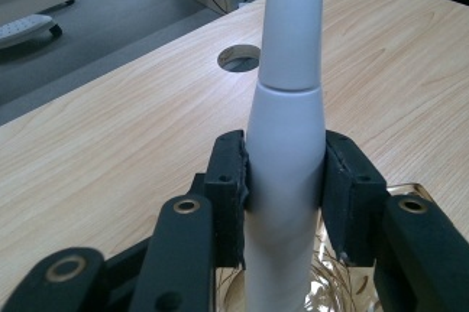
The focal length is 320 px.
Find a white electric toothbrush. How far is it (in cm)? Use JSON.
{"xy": [285, 130], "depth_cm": 8.6}
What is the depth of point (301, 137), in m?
0.09
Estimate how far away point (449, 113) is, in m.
0.26
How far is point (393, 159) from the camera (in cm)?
23.4
